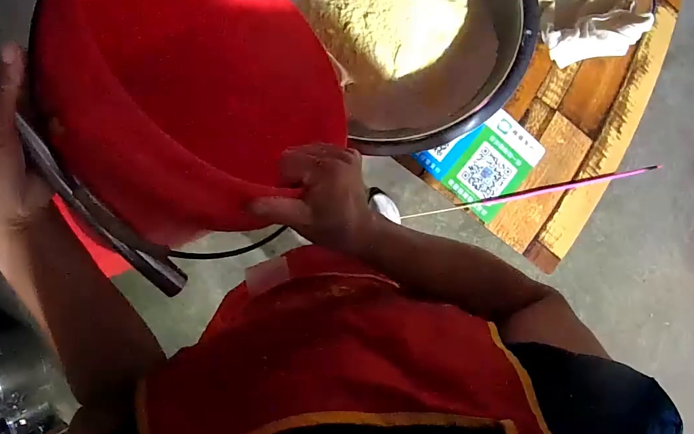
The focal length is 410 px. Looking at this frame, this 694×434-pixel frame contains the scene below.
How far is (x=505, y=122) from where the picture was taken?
1.840 feet

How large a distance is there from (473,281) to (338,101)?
22.4 cm

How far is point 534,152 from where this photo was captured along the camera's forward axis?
21.89 inches

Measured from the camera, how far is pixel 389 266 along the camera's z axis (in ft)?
1.119

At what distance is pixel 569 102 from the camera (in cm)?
54.0

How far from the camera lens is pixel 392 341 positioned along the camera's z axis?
0.823 ft

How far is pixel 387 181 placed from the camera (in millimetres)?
1342

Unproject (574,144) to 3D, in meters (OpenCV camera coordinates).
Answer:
(0.356, -0.098, 0.547)

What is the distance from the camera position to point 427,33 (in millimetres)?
495

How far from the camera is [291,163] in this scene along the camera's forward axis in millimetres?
300

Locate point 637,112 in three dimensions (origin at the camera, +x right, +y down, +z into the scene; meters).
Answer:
(0.489, -0.147, 0.524)

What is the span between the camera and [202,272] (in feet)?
4.952

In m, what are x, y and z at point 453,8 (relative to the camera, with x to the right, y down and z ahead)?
(0.155, -0.279, 0.489)
